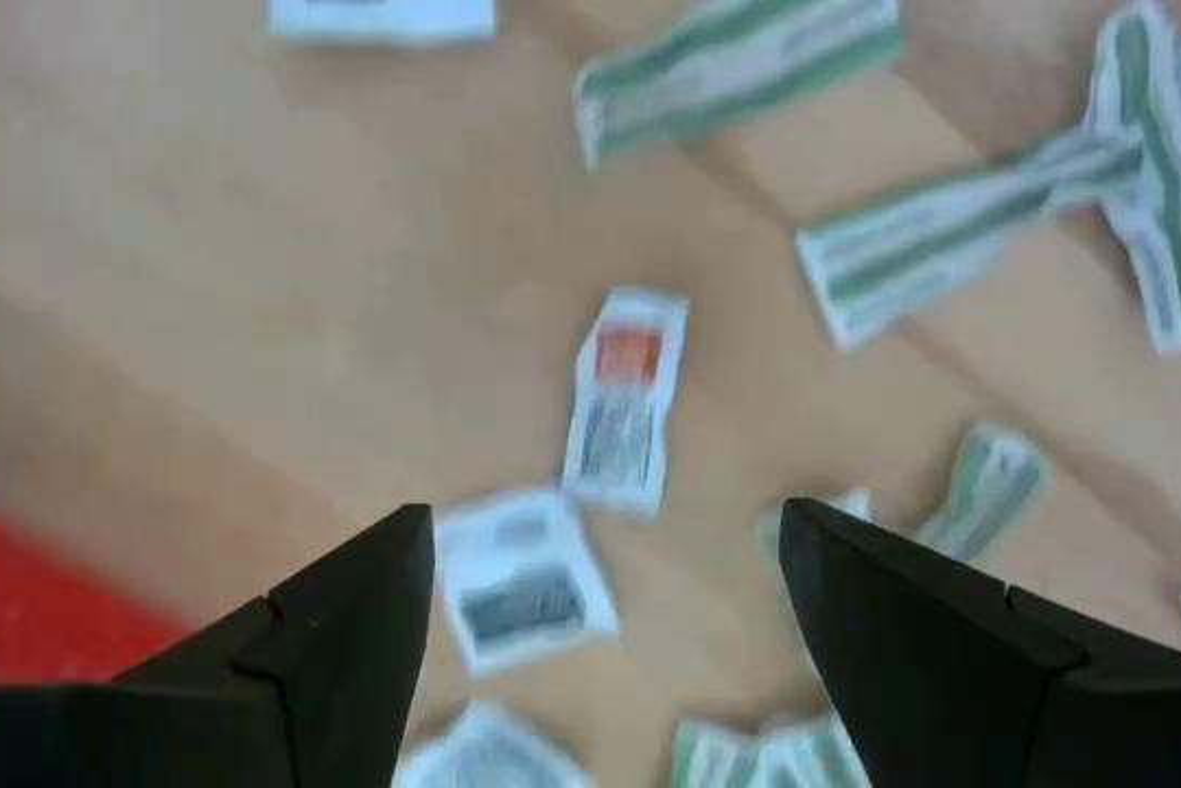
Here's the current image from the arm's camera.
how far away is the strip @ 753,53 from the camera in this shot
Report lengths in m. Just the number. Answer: 0.171
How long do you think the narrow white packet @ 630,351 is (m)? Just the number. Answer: 0.064
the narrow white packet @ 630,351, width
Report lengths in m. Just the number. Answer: 0.027
